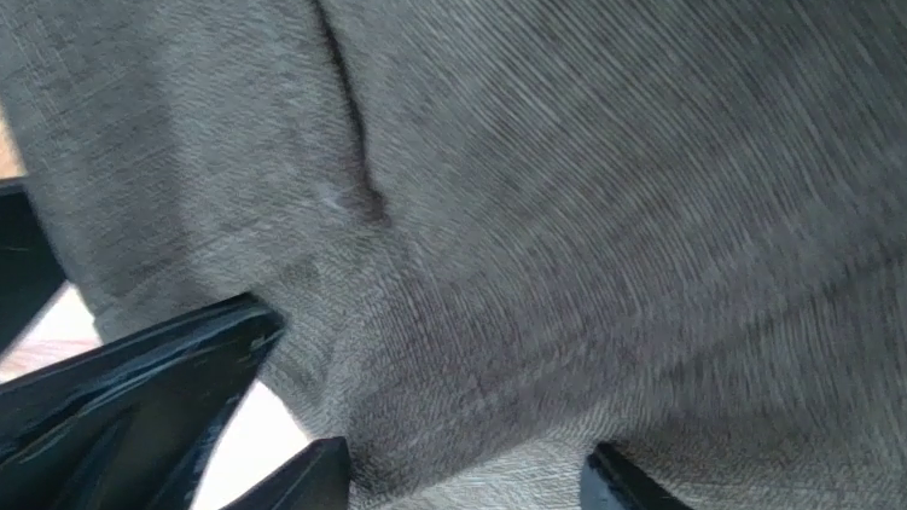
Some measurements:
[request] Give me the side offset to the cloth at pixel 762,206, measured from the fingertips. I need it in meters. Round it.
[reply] 0.04 meters right.
